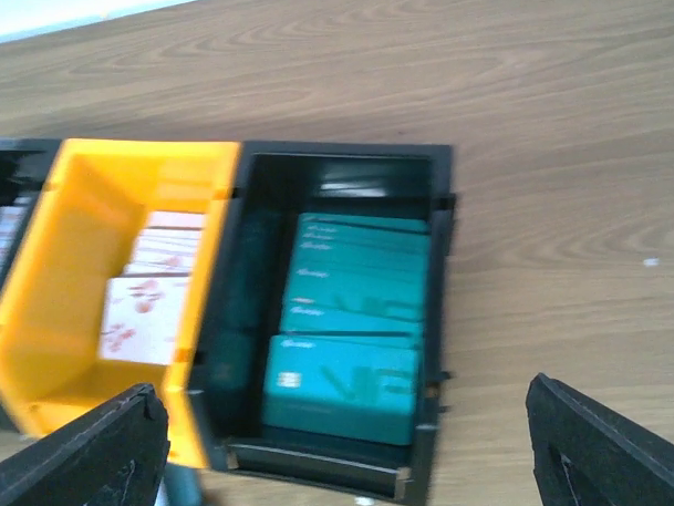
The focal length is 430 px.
the depth at point column 260, row 214? -> Point column 260, row 214 sits about 25.8 cm away.
the depth at point column 468, row 65? -> Point column 468, row 65 sits about 33.5 cm away.
the depth at point column 73, row 272? -> Point column 73, row 272 sits about 27.8 cm away.
